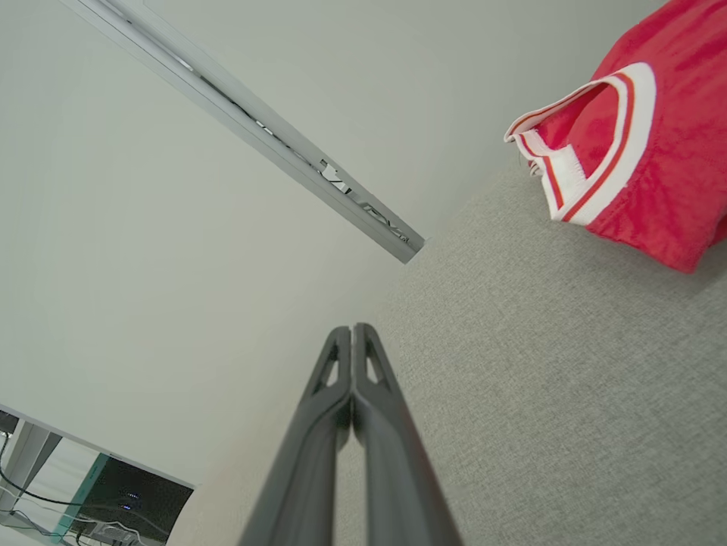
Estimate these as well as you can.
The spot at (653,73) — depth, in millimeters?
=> 213 mm
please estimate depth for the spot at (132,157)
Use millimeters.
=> 674 mm
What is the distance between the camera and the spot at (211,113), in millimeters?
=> 658 mm
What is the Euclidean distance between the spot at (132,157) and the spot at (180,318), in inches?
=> 13.3 in
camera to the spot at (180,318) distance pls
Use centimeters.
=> 80.6 cm
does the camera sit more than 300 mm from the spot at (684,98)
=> no
